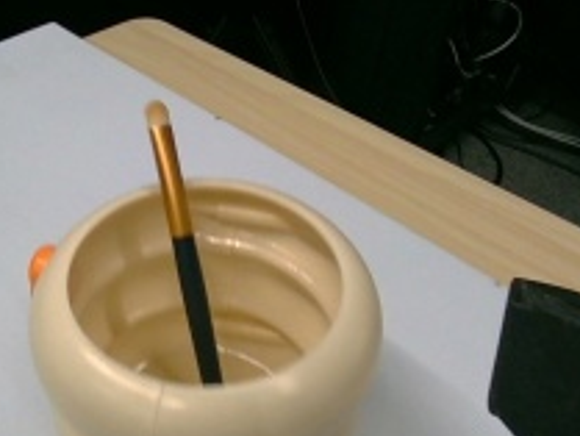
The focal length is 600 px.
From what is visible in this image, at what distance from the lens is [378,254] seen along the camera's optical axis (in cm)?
32.6

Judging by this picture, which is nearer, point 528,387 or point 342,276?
point 528,387

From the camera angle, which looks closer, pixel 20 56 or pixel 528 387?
pixel 528 387

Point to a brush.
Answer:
[181, 245]

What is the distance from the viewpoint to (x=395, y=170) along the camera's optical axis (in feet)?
1.377

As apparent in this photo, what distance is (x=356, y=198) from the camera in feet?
1.181

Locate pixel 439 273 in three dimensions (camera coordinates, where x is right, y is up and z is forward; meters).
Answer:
(0.073, -0.028, 0.321)

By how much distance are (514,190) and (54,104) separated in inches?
49.28

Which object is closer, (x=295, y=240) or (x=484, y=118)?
(x=295, y=240)

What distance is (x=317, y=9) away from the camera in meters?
1.340

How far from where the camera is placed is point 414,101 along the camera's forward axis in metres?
1.334

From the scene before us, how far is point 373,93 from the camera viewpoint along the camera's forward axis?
4.488 ft

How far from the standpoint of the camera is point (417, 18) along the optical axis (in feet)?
4.097

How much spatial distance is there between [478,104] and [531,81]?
195 mm

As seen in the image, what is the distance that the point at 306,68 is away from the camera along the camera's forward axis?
1.413m

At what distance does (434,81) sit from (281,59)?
1.071 feet

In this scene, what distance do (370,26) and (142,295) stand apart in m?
1.174

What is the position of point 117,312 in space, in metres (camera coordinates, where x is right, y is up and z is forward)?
(-0.064, -0.035, 0.217)
